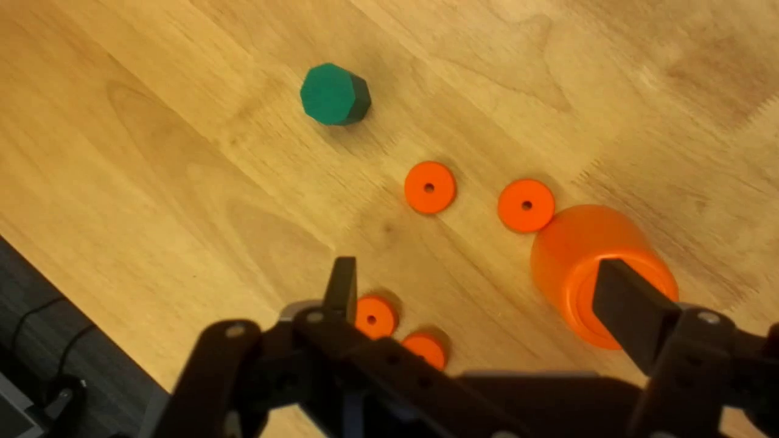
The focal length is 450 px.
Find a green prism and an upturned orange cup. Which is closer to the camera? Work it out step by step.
Green prism: at (328, 93), depth ~ 29.2 cm
Upturned orange cup: at (574, 267), depth ~ 23.6 cm
Depths: 23.6 < 29.2
Closer: upturned orange cup
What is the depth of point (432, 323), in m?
0.346
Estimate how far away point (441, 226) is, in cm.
33.0
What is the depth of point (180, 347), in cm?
40.7
